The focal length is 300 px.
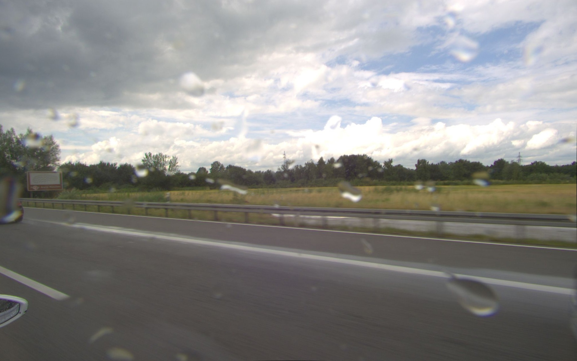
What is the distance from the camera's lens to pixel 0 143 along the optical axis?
39.9 meters

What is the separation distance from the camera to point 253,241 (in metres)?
8.24

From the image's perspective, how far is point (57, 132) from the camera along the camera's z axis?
1730 inches

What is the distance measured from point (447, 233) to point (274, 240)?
19.9 ft

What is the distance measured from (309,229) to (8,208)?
43.2 ft

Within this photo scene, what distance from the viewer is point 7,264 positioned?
5782mm

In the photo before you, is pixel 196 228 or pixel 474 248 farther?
pixel 196 228

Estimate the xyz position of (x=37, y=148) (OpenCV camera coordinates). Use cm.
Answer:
(-3590, -517, 4217)

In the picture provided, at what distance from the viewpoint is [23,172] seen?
37585 millimetres

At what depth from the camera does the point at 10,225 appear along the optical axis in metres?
12.9

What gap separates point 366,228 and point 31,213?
14.9 metres

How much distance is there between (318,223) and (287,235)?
11.7 ft

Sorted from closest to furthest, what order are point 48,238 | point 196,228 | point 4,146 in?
point 48,238
point 196,228
point 4,146

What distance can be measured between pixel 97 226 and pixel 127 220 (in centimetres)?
242

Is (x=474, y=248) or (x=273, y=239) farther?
(x=273, y=239)

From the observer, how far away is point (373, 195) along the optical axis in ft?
112

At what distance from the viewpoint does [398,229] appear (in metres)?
10.6

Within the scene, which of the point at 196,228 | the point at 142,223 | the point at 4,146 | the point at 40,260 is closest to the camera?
the point at 40,260

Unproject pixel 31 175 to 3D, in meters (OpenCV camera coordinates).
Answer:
(-33.25, -1.31, 38.07)

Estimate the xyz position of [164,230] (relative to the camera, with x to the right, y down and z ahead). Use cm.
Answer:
(-433, 150, 1029)

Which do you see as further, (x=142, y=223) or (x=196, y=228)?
(x=142, y=223)

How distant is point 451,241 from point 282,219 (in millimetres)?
6475

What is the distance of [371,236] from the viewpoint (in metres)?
9.04
